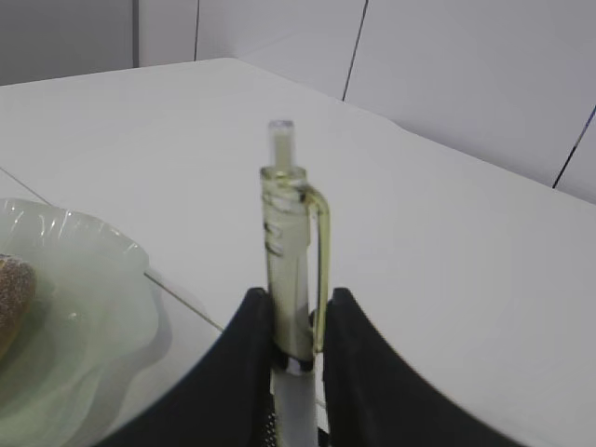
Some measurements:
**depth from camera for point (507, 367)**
Looking through the camera, point (507, 367) is about 37.2 cm away.

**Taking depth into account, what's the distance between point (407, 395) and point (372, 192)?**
In the real scene, point (407, 395) and point (372, 192) are separated by 53.0 cm, point to point.

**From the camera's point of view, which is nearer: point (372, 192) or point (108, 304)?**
Of point (108, 304) and point (372, 192), the one nearer the lens is point (108, 304).

